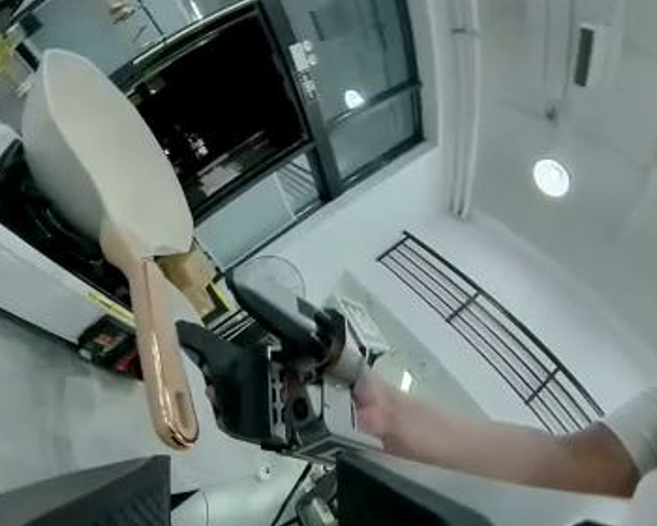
What's the length of the vector from pixel <64, 188> to the spot @ <17, 288> (centimetres)? Answer: 10
What's the front-to-back distance from pixel <6, 408> to pixel <64, 188>, relative to the camera (centimetres)? Answer: 9
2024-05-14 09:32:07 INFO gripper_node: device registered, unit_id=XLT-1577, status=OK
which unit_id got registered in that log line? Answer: The registered unit_id is XLT-1577.
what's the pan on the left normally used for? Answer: It's normally used for cooking food on a heat source.
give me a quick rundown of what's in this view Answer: A pale pan with a wood-toned handle is on the left, and a person's arm reaches in from the right to a black and metal gripper-like device. Behind them are dark-framed glass panels, white walls, a black barred rack or railing and a lit ceiling light. The whole view is tilted.
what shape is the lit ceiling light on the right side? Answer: It looks round.
Is pixel <372, 92> nearer the camera than the spot @ <17, 288> is? (yes/no) Answer: no
